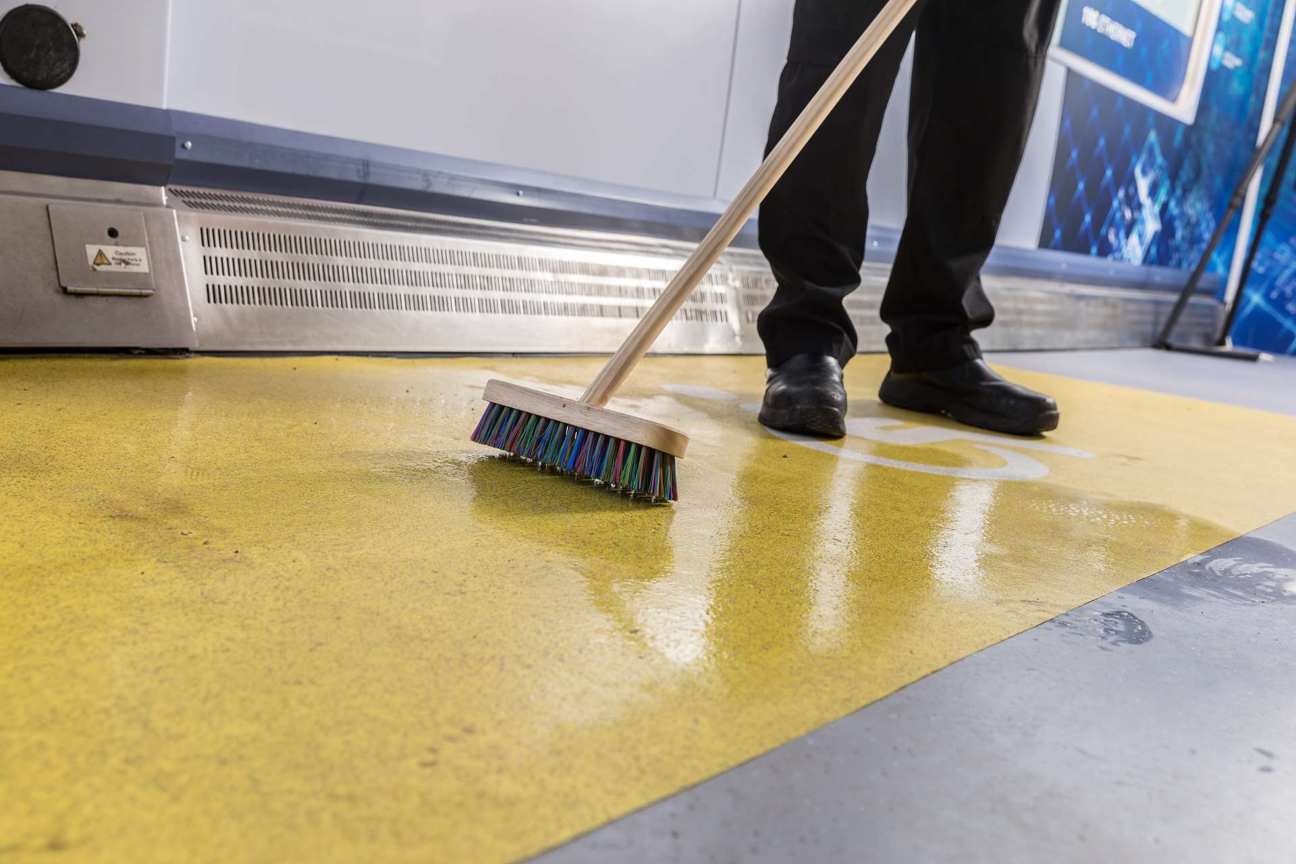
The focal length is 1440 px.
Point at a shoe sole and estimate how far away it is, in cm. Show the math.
Position in the image: (970, 414)
Opposite edges: (877, 395), (1056, 428)
Span in the image = √((1056 - 877)² + (428 - 395)²) = 182 px
Actual span ≈ 27.7 cm
Distance = focal length · actual span / span in the image = 1440 · 27.7 / 182 = 219.2 cm
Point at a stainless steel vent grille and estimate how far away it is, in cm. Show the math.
Position in the image: (436, 273)
Opposite edges: (202, 262), (723, 297)
Span in the image = √((723 - 202)² + (297 - 262)²) = 522 px
Actual span ≈ 81.0 cm
Distance = focal length · actual span / span in the image = 1440 · 81.0 / 522 = 223.4 cm
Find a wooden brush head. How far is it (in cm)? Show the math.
Position in the image: (588, 416)
Opposite edges: (487, 387), (687, 445)
Span in the image = √((687 - 487)² + (445 - 387)²) = 208 px
Actual span ≈ 21.8 cm
Distance = focal length · actual span / span in the image = 1440 · 21.8 / 208 = 150.9 cm
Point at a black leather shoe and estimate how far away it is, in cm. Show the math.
Position in the image: (972, 399)
Opposite edges: (883, 381), (1056, 415)
Span in the image = √((1056 - 883)² + (415 - 381)²) = 176 px
Actual span ≈ 26.8 cm
Distance = focal length · actual span / span in the image = 1440 · 26.8 / 176 = 219.3 cm
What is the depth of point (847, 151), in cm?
196.7
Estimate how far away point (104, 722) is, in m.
1.069
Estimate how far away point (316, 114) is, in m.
2.133
